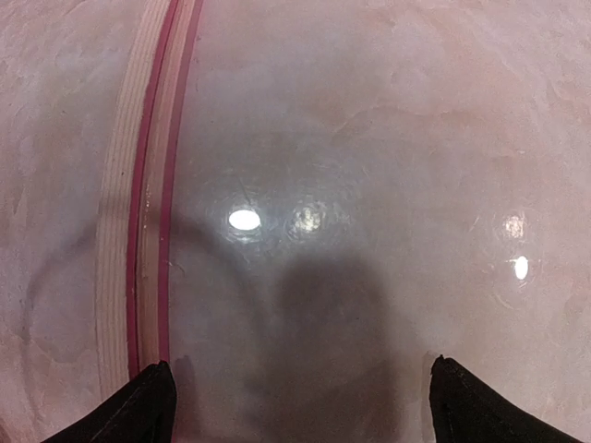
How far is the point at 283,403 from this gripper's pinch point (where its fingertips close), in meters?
0.020

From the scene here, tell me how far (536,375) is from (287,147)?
0.457ft

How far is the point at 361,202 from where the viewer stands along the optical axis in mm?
114

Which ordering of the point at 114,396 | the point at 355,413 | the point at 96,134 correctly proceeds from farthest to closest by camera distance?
the point at 96,134 > the point at 355,413 > the point at 114,396

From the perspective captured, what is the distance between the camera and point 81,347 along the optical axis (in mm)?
113

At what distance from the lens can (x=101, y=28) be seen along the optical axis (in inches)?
5.34

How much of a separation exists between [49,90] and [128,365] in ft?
0.488

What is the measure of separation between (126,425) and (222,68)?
0.432 ft

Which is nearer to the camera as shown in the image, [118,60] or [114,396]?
[114,396]

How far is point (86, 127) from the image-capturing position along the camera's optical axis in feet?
0.415

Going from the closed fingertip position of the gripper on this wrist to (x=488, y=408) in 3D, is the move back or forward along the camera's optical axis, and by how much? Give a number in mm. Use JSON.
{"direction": "back", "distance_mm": 35}

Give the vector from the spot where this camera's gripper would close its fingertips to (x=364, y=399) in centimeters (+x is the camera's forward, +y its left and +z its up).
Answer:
(1.0, -2.3, -1.3)

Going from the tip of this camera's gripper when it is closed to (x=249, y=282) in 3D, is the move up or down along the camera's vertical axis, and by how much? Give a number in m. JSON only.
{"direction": "up", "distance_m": 0.029}

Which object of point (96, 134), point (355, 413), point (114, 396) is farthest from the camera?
point (96, 134)

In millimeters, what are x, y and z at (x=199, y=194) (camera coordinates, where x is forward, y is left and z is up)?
(118, 36, 10)

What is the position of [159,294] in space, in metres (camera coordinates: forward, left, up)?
(0.113, 0.051, -0.027)

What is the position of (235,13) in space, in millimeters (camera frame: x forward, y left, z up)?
(129, 28, 97)

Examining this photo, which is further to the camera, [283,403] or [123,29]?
[123,29]

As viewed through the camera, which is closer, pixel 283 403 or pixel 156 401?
pixel 156 401

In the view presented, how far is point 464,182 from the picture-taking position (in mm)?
112

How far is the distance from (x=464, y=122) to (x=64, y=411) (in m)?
0.221

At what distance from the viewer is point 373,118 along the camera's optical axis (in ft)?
0.386

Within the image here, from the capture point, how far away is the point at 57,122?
0.422 feet

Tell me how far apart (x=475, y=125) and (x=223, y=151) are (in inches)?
3.96

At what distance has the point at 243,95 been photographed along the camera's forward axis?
122mm

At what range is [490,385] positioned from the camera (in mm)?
101

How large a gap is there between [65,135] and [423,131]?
0.162 metres
